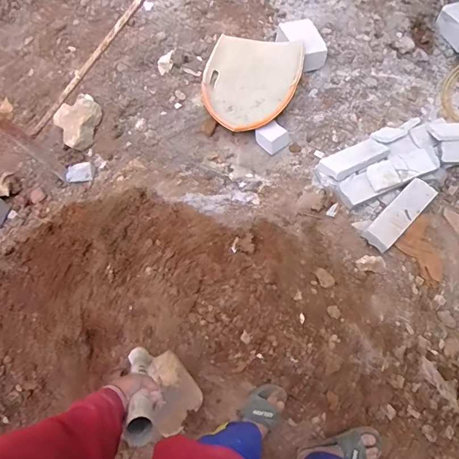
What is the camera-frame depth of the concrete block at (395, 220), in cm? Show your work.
Edge pixels: (428, 184), (370, 244)
True span across the line of sight ≈ 31.0 cm
Apparent span = √((428 − 370)² + (244 − 184)²) = 83 px
Focal length ≈ 400 px
Depth = focal length × true span / apparent span = 400 × 31.0 / 83 = 149.4 cm
